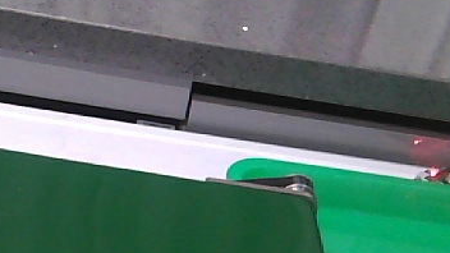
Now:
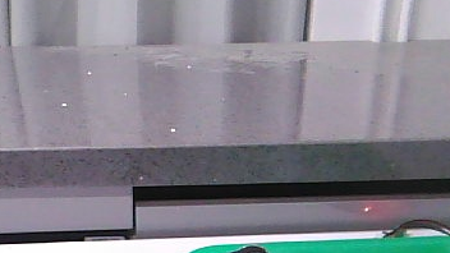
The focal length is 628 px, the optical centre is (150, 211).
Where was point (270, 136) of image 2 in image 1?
[342, 54]
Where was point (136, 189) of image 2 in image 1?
[196, 84]
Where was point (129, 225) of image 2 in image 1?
[182, 116]
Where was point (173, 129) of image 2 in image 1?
[245, 27]
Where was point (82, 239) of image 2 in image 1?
[134, 121]
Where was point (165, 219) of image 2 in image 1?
[218, 116]
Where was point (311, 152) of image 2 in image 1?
[378, 80]
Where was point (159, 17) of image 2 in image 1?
out of view
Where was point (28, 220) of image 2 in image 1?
[87, 93]
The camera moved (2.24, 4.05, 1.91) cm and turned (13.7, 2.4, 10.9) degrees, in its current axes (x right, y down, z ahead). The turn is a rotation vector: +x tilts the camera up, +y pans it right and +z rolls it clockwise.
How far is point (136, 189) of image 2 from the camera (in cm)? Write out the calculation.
In image 1: (196, 84)
Lens distortion: small
Without the rotation = (196, 84) rotated by (-13.7, -2.4, -10.9) degrees = (159, 231)
Shift in y = 231 - 189 = 42 px
Pixels from centre = 231 - 211 = 20 px
Depth = (focal length × move down - pixels from centre × move ahead) / shift = (628 × 4.05 - 20 × 1.91) / 42 = (2543.4 - 38.2) / 42 = 2505.2 / 42 = 59.6 cm
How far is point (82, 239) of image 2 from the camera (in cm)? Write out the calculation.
In image 1: (134, 121)
Lens distortion: small
Without the rotation = (134, 121) rotated by (-13.7, -2.4, -10.9) degrees = (105, 278)
Shift in y = 278 - 239 = 39 px
Pixels from centre = 278 - 211 = 67 px
Depth = (focal length × move down - pixels from centre × move ahead) / shift = (628 × 4.05 - 67 × 1.91) / 39 = (2543.4 - 127.97) / 39 = 2415.43 / 39 = 61.9 cm
